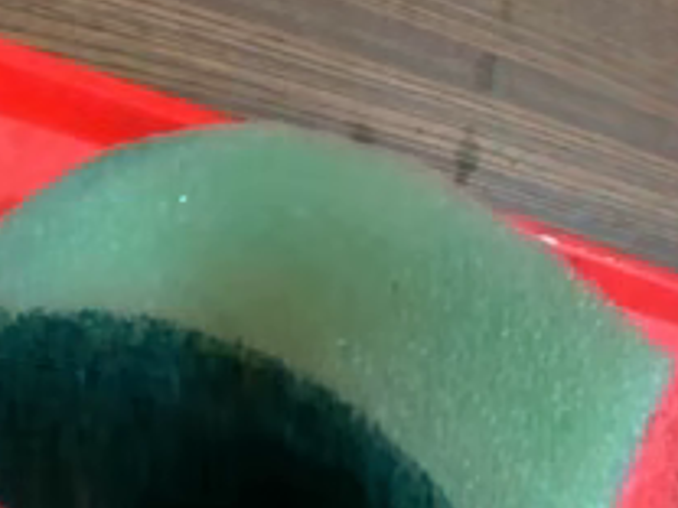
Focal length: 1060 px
Prompt: In this image, is point column 614, row 203 over 20 cm away from the camera?
Response: Yes

Prompt: In this image, is point column 454, row 86 over 70 cm away from the camera?
Response: No

Prompt: In this image, is point column 581, row 63 over 20 cm away from the camera?
Response: Yes

Prompt: In this image, is point column 187, row 477 over 3 cm away from the camera?
Response: Yes

Prompt: In this image, is point column 392, row 70 over 70 cm away from the camera?
Response: No

